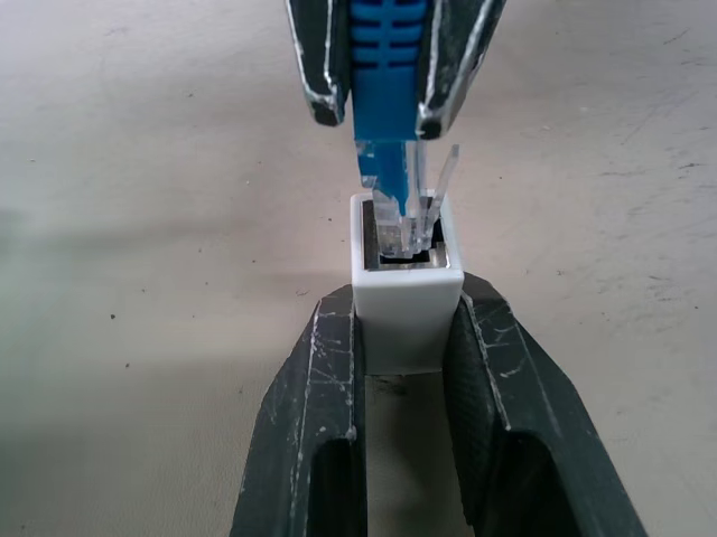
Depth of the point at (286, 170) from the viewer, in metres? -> 0.124 m.
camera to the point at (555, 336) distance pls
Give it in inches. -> 3.5 in.
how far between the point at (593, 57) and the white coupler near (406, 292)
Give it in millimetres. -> 131 mm.
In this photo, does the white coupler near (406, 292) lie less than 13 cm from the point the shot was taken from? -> Yes.
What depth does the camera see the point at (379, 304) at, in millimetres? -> 76 mm.
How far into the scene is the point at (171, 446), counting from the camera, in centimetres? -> 8.2 cm.
